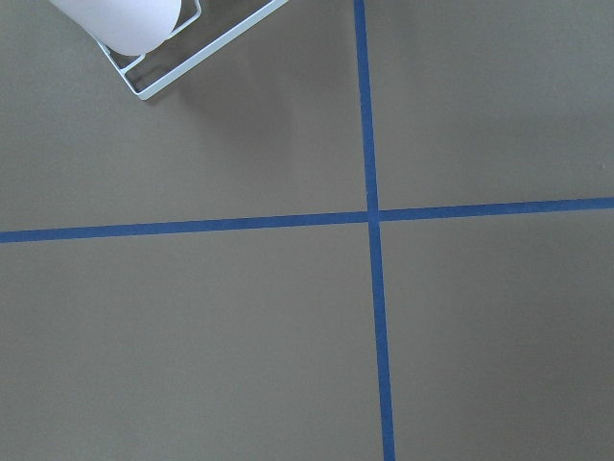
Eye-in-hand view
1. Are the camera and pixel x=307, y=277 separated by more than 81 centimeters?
No.
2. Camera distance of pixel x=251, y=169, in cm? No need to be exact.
40 centimeters.
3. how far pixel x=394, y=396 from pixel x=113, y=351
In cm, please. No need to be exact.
25 centimeters.
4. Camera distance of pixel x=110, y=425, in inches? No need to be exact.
15 inches.
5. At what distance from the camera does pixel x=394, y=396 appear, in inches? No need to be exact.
15 inches.
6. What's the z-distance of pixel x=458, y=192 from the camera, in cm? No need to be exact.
39 centimeters.
